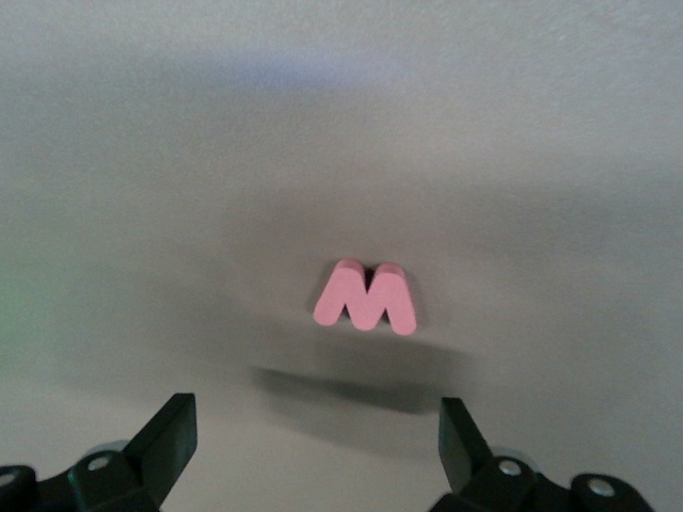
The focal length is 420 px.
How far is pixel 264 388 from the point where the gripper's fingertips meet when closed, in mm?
28

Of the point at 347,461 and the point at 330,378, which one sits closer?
the point at 330,378

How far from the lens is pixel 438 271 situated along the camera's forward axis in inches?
5.54

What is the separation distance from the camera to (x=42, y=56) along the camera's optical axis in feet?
0.412

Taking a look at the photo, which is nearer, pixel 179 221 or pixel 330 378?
pixel 179 221

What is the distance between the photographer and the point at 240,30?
11.5cm

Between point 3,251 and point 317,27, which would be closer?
point 317,27

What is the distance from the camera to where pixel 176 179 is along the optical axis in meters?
0.138

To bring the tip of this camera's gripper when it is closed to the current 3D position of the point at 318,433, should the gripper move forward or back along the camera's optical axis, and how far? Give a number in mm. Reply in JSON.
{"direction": "forward", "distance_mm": 20}

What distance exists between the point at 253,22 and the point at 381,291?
0.290 feet

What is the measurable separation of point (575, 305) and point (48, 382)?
8.98 inches

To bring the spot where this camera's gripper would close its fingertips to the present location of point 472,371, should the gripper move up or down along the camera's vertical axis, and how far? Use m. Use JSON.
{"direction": "up", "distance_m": 0.020}

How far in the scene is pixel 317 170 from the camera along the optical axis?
0.429 feet

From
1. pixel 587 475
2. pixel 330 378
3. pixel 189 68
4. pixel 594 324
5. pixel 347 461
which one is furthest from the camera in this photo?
pixel 347 461

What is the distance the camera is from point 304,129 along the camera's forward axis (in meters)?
0.126

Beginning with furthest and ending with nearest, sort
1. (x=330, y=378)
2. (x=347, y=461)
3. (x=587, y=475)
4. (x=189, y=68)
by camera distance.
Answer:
(x=347, y=461) > (x=330, y=378) > (x=189, y=68) > (x=587, y=475)

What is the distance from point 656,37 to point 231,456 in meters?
0.223

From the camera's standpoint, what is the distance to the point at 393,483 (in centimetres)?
19.3

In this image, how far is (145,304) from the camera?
0.164 meters

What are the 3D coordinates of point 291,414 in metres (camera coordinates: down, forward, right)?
(0.067, 0.181, -0.023)

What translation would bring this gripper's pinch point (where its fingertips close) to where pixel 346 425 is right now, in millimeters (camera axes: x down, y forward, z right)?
(9, 15, 11)

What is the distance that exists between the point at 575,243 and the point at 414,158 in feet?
0.191

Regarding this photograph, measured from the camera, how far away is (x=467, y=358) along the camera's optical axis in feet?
0.510

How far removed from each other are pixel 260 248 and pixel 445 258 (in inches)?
2.51

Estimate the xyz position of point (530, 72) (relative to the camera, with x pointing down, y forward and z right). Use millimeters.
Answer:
(-51, 111, 50)

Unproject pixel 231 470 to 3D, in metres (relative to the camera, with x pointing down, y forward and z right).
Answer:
(0.105, 0.204, -0.057)
